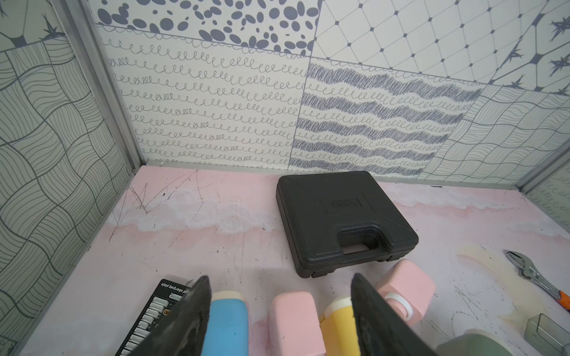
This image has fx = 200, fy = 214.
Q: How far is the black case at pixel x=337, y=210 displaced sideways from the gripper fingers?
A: 10.8 centimeters right
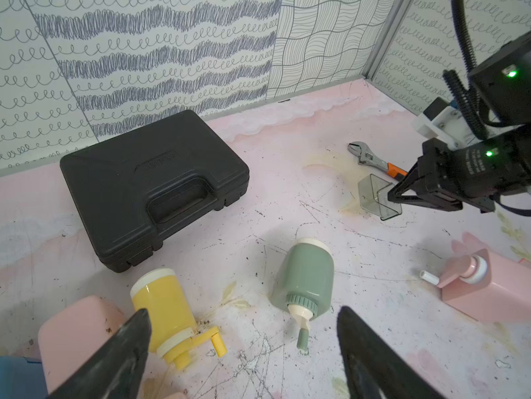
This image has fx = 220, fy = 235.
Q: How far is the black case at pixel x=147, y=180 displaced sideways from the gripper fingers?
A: 13.7 centimeters left
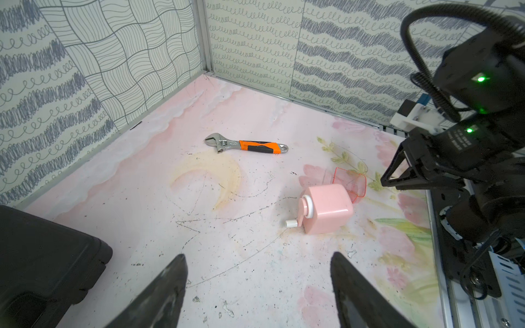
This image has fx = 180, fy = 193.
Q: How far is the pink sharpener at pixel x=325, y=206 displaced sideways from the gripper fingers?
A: 10.2 centimeters right
